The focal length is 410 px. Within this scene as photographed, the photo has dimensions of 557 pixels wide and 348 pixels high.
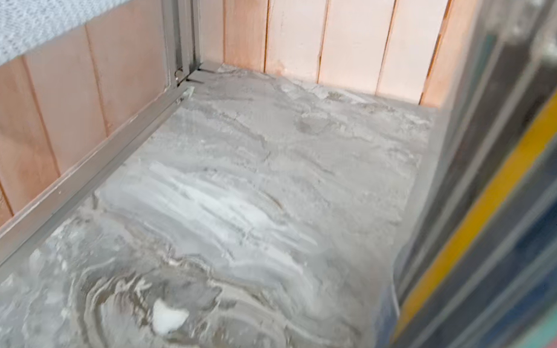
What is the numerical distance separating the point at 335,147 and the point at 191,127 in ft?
0.433

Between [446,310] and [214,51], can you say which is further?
[214,51]

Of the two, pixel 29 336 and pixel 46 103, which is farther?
pixel 46 103

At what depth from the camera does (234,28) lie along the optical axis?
474 mm

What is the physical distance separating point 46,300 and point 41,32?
0.144 metres

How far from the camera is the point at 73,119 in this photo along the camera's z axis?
364 mm

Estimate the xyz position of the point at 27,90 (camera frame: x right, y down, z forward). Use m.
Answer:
(-0.200, -0.062, 0.315)

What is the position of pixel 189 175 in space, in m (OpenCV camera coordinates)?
(-0.072, 0.001, 0.321)

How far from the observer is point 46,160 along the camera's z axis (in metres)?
0.349

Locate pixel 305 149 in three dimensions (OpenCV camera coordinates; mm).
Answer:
(23, -20, 357)

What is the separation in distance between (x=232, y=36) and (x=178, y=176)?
22.5 centimetres

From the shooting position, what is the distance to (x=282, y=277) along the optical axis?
0.825 ft

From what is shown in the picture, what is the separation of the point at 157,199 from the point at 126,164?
0.053m

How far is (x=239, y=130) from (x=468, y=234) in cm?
27.7

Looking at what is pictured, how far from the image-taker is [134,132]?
0.382 m

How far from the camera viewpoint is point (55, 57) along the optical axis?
330 millimetres

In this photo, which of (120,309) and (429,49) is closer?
(120,309)

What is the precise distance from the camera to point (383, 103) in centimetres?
42.2

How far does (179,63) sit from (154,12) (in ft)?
0.200

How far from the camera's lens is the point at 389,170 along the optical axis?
340 mm

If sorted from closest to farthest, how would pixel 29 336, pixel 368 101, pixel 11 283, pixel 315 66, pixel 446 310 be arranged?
pixel 446 310 < pixel 29 336 < pixel 11 283 < pixel 368 101 < pixel 315 66

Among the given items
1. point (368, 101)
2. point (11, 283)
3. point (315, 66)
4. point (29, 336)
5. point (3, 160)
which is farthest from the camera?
point (315, 66)

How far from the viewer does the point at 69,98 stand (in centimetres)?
35.5
